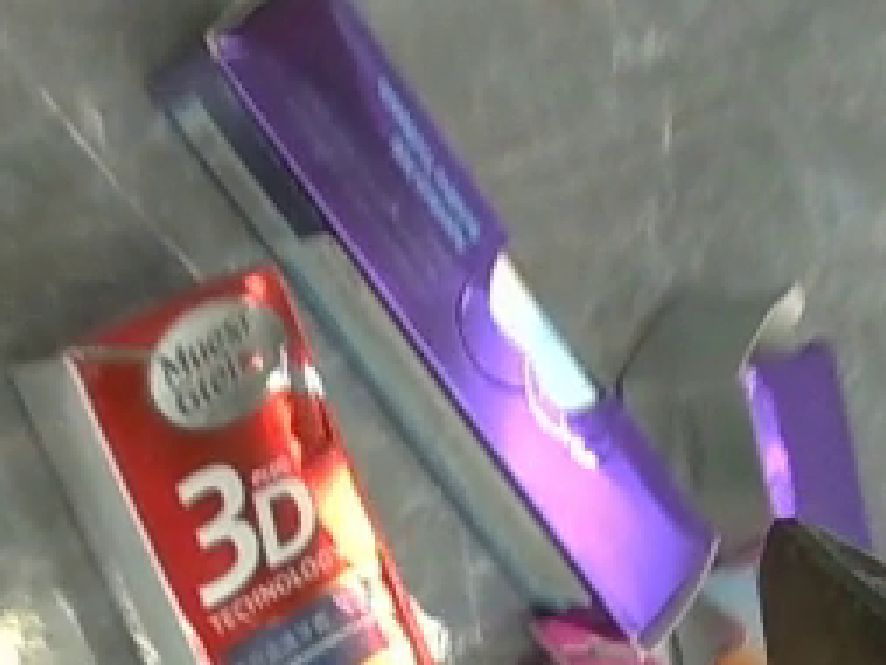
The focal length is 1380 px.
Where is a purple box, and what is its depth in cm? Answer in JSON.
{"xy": [295, 106], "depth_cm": 31.4}
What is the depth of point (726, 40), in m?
0.462
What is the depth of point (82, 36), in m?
0.338
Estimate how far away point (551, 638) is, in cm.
38.5
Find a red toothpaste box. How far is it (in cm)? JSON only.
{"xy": [187, 428], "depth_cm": 30.4}
